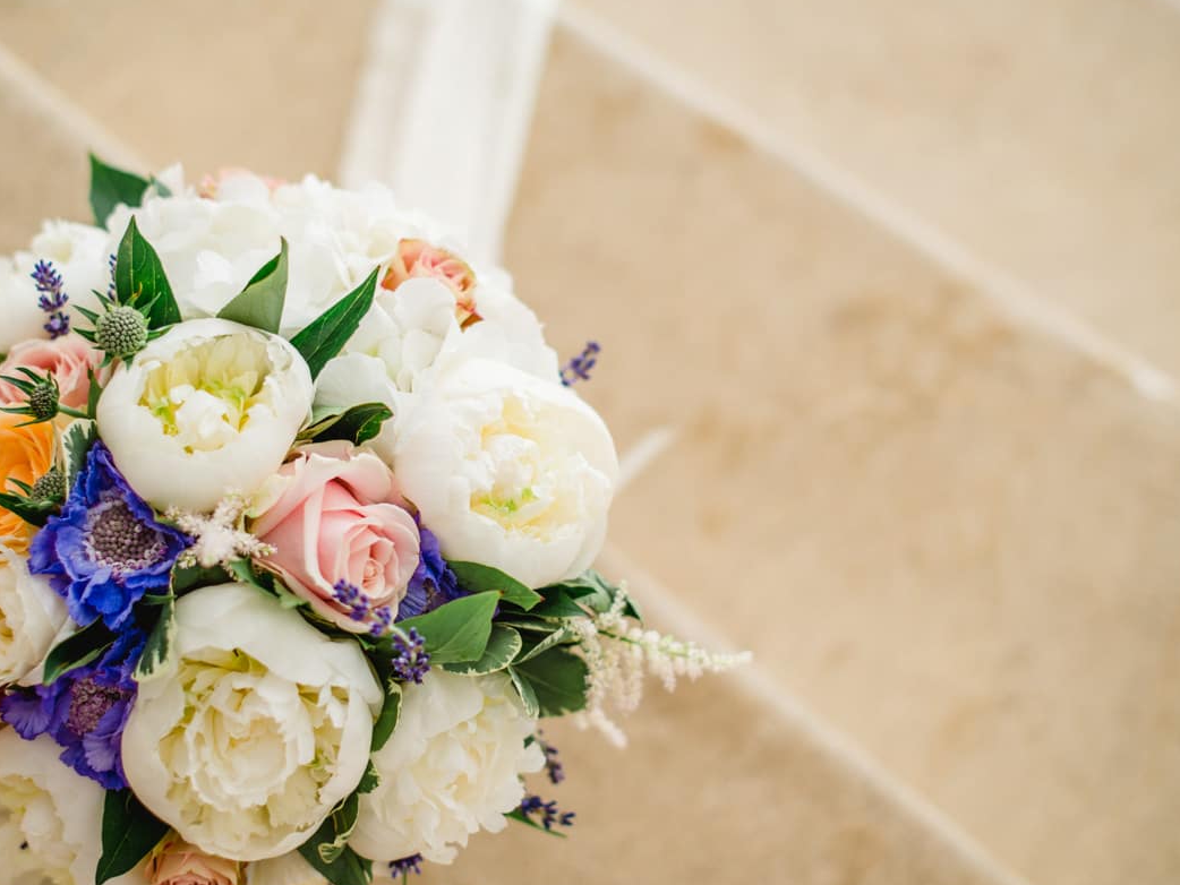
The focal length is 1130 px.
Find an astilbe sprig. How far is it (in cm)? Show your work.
Position in the image: (633, 663)
Edges: (589, 672), (746, 652)
Span in the image = sqrt((746 - 589)^2 + (672 - 652)^2) = 158 px
Real span: about 5.8 cm
Distance = focal length * real span / span in the image = 1130 * 5.8 / 158 = 41.5 cm
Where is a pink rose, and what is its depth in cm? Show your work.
Position in the image: (339, 531)
Edges: (307, 446), (366, 626)
Span in the image = sqrt((366 - 307)^2 + (626 - 446)^2) = 189 px
Real span: about 6.0 cm
Distance = focal length * real span / span in the image = 1130 * 6.0 / 189 = 35.9 cm
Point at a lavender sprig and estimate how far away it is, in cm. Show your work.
Position in the image: (383, 626)
Edges: (338, 581), (426, 673)
Span in the image = sqrt((426 - 338)^2 + (673 - 581)^2) = 127 px
Real span: about 4.0 cm
Distance = focal length * real span / span in the image = 1130 * 4.0 / 127 = 35.6 cm
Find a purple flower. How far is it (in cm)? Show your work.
Position in the image: (104, 547)
Edges: (97, 445), (111, 629)
Span in the image = sqrt((111 - 97)^2 + (629 - 445)^2) = 185 px
Real span: about 5.8 cm
Distance = focal length * real span / span in the image = 1130 * 5.8 / 185 = 35.4 cm
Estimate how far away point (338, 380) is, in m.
0.386
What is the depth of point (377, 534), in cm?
36.0
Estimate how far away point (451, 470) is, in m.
0.366
